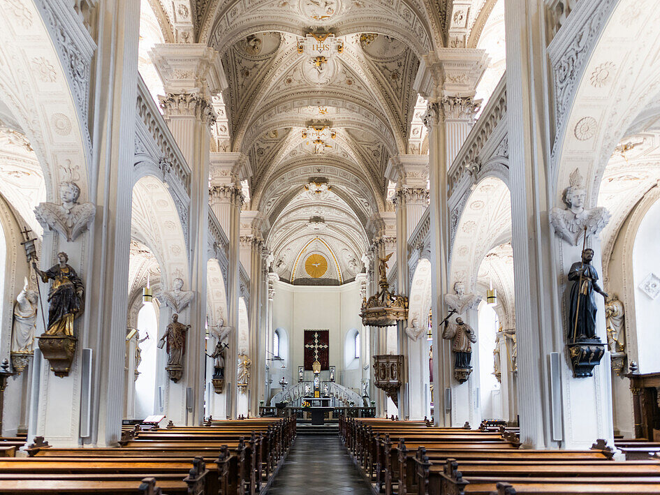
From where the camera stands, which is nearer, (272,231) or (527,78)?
(527,78)

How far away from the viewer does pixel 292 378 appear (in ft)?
145

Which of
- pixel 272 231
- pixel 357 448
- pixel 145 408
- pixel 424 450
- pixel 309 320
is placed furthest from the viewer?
pixel 309 320

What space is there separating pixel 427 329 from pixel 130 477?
1611 centimetres

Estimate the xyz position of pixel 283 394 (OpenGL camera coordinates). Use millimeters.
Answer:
(-2643, -8276, -37849)

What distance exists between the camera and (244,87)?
21646 millimetres

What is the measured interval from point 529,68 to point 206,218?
8.75 m

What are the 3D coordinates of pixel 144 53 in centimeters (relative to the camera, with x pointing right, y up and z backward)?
(-497, 519, -1787)

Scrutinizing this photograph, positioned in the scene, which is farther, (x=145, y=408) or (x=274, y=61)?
(x=145, y=408)

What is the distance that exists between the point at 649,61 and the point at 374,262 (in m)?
24.1

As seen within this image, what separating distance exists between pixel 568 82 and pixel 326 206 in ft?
96.7

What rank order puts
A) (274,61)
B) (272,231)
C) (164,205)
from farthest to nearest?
(272,231), (274,61), (164,205)

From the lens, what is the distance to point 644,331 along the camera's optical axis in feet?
52.5

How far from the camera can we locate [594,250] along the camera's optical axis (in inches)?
333

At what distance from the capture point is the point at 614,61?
25.6 ft

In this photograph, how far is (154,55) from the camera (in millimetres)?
15556

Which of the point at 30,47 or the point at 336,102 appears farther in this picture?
the point at 336,102

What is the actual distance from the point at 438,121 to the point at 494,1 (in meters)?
2.88

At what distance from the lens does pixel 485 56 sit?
1556 cm

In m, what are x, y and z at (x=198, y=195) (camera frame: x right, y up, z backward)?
(-3.02, 1.20, -15.30)

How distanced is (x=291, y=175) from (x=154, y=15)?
15.7 m

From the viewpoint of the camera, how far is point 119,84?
9.20 meters

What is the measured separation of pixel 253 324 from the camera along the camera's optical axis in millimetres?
28952
